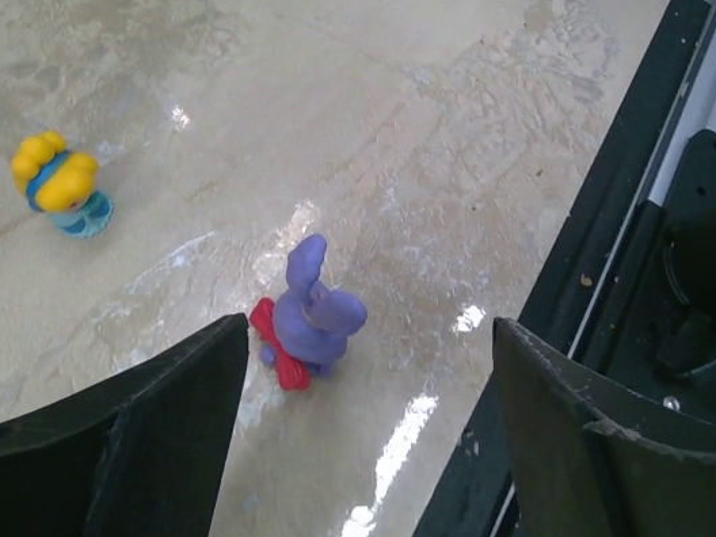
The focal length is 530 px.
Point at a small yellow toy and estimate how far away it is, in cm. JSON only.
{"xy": [53, 175], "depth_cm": 20.9}
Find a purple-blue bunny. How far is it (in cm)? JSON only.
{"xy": [315, 315], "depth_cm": 19.2}
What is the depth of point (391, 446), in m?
0.249
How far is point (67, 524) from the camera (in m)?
0.063
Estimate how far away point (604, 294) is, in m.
0.303
